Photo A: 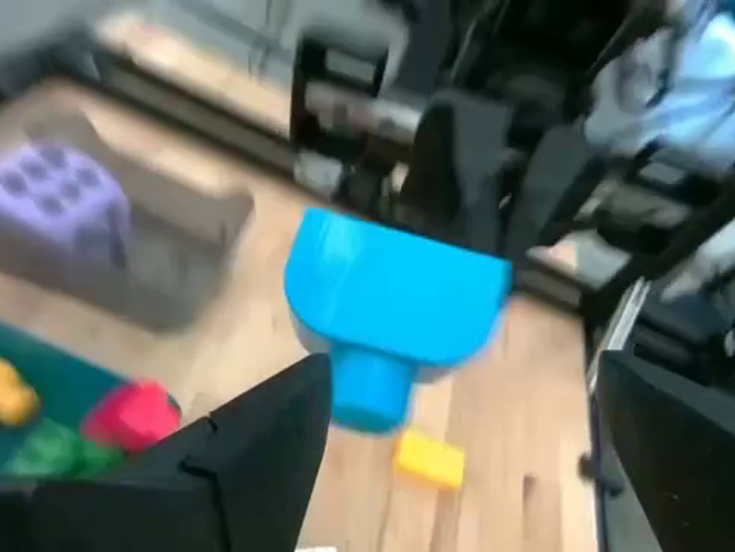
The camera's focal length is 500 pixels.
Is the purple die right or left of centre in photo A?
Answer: left
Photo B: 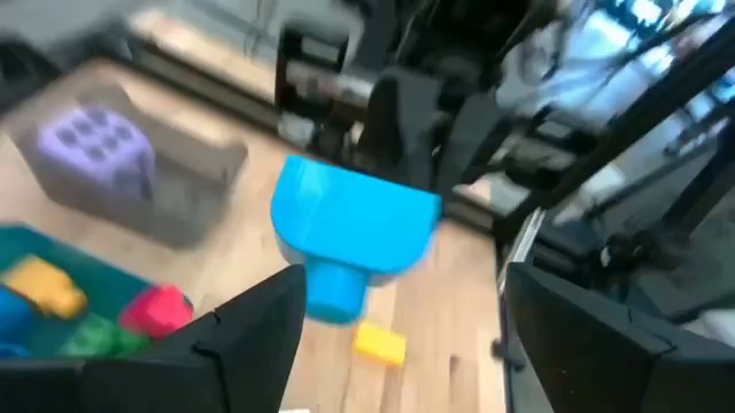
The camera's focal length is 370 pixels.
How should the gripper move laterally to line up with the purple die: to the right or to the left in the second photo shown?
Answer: left
